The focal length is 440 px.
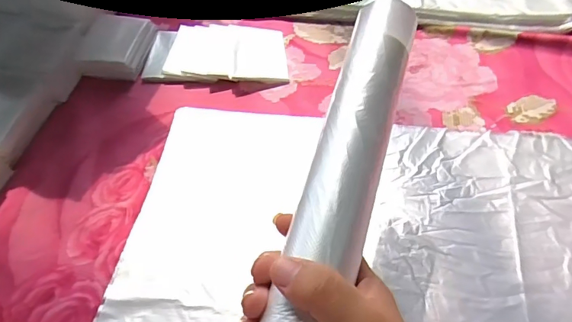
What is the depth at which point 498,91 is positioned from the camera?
17.33 inches

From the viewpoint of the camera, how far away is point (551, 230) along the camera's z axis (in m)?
0.35

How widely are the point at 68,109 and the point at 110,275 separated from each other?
20.4 cm

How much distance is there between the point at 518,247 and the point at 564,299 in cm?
4.6

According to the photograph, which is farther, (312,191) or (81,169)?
(81,169)

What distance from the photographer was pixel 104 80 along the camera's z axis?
1.594 ft

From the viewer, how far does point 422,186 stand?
382 mm

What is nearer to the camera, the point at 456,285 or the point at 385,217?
the point at 456,285

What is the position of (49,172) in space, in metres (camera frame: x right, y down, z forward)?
(-0.221, 0.011, 0.410)

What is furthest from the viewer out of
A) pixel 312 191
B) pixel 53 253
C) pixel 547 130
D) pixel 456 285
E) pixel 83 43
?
pixel 83 43

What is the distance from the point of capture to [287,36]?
51.3cm

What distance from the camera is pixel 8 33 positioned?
46.1cm

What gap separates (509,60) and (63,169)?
1.521 ft

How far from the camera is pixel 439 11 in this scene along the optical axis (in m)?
0.50

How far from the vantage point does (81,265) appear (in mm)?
357

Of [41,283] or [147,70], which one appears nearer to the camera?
[41,283]

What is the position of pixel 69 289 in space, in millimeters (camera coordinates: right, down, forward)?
(-171, 102, 346)

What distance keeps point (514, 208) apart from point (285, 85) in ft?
0.81

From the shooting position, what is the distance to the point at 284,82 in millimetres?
471

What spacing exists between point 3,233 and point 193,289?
0.582 feet

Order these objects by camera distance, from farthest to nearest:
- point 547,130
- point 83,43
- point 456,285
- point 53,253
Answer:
point 83,43 > point 547,130 > point 53,253 > point 456,285

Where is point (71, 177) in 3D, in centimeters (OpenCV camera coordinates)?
(-20.0, 1.5, 40.7)

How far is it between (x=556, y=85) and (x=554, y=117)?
42 millimetres
